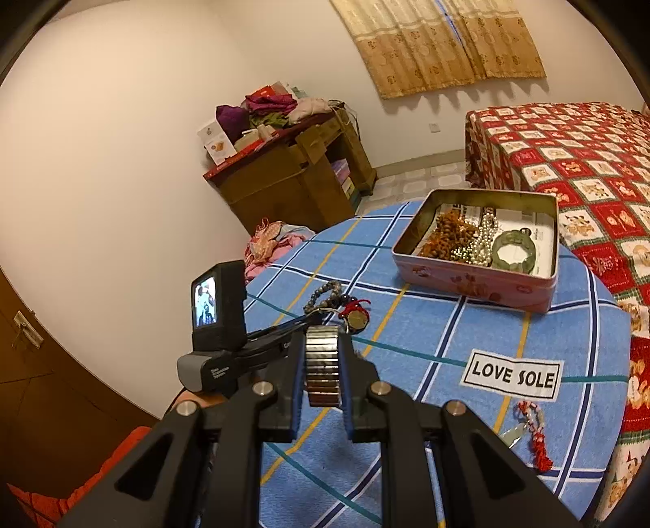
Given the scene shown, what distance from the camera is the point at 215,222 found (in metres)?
1.355

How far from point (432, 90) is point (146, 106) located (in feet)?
6.539

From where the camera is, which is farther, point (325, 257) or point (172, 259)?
point (172, 259)

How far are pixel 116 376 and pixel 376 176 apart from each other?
2425 millimetres

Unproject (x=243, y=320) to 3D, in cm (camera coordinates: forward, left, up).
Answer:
(21.0, 6.5, -3.7)

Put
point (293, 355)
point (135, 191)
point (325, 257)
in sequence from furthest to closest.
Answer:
point (135, 191) > point (325, 257) > point (293, 355)

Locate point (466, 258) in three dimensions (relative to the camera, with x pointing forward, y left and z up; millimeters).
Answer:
(260, -177, 23)

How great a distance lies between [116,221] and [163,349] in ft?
2.127

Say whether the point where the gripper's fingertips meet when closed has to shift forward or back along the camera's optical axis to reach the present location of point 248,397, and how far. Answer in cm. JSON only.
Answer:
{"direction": "back", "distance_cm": 5.8}

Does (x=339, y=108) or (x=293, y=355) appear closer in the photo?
(x=293, y=355)

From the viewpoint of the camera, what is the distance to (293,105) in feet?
4.417

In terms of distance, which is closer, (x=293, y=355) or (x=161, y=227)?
(x=293, y=355)

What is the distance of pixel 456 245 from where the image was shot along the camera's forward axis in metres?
0.276

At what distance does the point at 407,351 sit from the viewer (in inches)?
9.25

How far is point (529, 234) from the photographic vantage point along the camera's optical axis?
0.758ft

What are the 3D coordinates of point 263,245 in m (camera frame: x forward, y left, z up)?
(1.250, 0.279, 0.164)

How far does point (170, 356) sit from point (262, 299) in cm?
95.0

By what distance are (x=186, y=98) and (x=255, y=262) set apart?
3.885ft

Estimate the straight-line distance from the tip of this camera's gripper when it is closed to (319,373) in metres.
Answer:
0.021

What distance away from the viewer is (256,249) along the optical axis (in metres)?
1.241

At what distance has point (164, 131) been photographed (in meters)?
1.024

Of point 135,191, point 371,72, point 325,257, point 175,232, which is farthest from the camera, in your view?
point 371,72

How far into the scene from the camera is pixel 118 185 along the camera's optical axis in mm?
837

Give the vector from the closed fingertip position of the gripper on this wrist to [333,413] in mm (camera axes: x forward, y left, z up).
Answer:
(92, -15, -98)

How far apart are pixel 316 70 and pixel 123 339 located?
7.551ft

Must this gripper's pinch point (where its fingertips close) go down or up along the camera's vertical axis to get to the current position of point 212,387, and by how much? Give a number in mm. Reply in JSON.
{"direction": "down", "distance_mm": 48}

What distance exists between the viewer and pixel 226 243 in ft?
4.632
